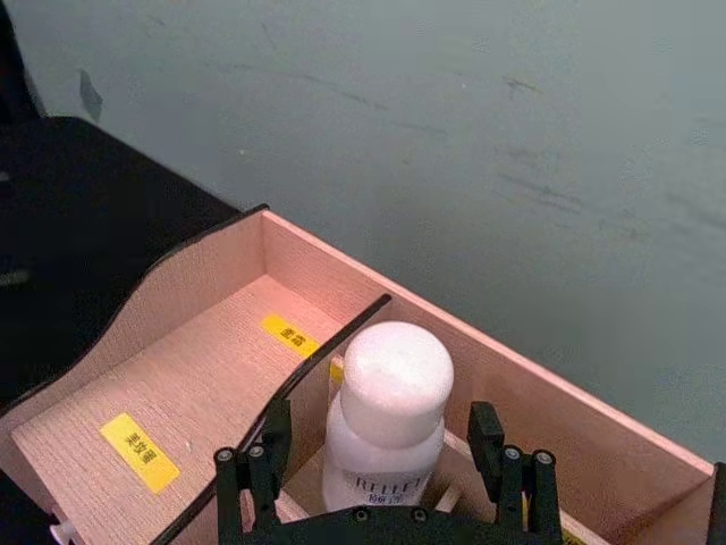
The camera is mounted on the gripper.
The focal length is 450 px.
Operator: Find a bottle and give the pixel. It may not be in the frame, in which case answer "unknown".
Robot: (389,414)
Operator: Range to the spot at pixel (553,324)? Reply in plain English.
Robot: Around 342 mm.
